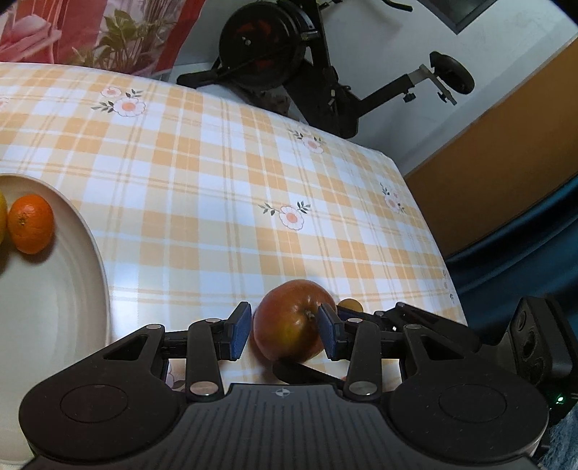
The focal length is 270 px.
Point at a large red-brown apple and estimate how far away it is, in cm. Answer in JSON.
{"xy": [285, 332], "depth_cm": 15.5}
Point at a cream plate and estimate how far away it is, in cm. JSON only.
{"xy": [55, 304], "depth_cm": 12.9}
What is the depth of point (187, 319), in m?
0.18
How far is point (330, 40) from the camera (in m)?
1.08
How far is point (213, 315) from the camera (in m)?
0.20
